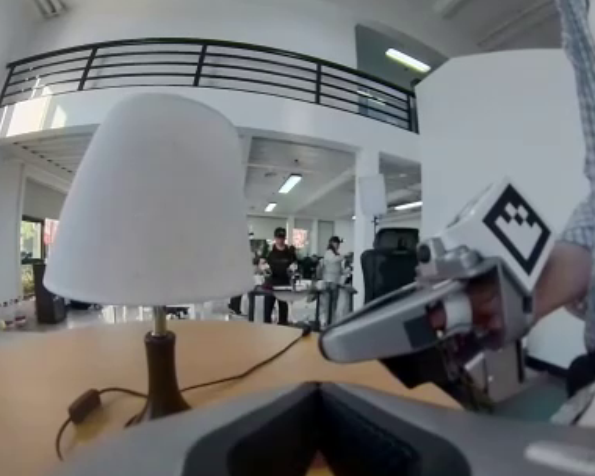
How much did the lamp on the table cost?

Can't tell from the photo.

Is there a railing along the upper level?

Yes, a dark one.

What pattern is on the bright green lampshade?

The lampshade is white and plain, not green or patterned.

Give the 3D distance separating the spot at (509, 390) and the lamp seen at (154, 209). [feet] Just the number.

0.9

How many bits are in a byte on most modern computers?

Eight bits

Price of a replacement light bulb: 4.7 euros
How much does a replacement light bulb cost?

4.7 euros

